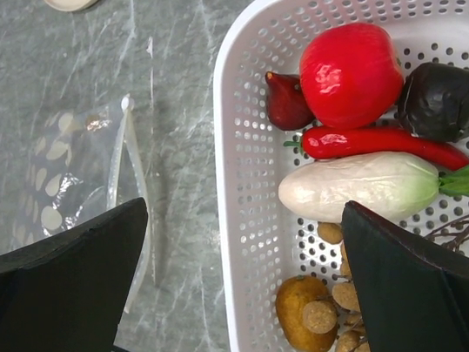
**Advance the TCP 8.3 cm along its approach direction: would it remain short of the round red fruit?
A) No
B) Yes**
B) Yes

**How far should I advance the hand so its fingertips are level with the white-and-green vegetable at pixel (397, 185)?
A) 14 cm
B) 7 cm**
B) 7 cm

**By how much, and which way, is the white perforated plastic basket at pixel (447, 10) off to the side of the gripper?
A) 16 cm to the right
B) 16 cm to the left**
A) 16 cm to the right

**what's the side-to-side gap from the fingers to the round red fruit
A) 7 cm to the left
B) 7 cm to the right**
B) 7 cm to the right

**The white perforated plastic basket: how far in front of the fingers, along the direction the hand points?
A) 18 cm
B) 29 cm
C) 11 cm**
A) 18 cm

**Left or right: where is the white-and-green vegetable at pixel (397, 185) relative to the jaws?
A) left
B) right**
B) right

